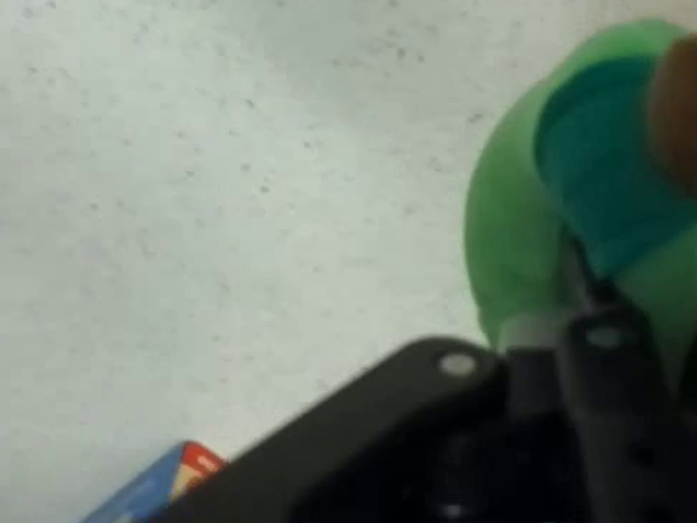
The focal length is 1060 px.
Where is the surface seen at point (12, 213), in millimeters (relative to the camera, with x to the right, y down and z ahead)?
(-114, -17, 372)

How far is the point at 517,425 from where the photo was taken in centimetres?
12.2

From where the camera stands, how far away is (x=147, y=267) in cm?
37.9

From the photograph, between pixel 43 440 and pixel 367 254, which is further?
pixel 43 440

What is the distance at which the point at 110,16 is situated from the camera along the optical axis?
0.323 metres

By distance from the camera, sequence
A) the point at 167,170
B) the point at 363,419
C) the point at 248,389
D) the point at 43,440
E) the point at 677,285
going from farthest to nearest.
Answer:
the point at 43,440, the point at 248,389, the point at 167,170, the point at 677,285, the point at 363,419

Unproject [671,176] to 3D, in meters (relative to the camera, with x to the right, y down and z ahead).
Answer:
(0.045, -0.012, 0.144)

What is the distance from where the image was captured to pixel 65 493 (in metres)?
0.455

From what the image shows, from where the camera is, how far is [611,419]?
0.337 feet

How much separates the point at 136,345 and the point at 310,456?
30.4cm

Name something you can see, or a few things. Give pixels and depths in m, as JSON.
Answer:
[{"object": "plushy", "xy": [510, 218], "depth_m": 0.162}]

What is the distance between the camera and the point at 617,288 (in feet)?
0.461

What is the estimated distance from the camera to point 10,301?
1.299 ft

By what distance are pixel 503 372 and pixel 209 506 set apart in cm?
3.8

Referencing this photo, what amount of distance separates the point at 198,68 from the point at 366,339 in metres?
0.118

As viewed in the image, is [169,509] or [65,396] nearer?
[169,509]

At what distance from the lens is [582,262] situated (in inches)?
5.84

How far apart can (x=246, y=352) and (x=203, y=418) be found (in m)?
0.040
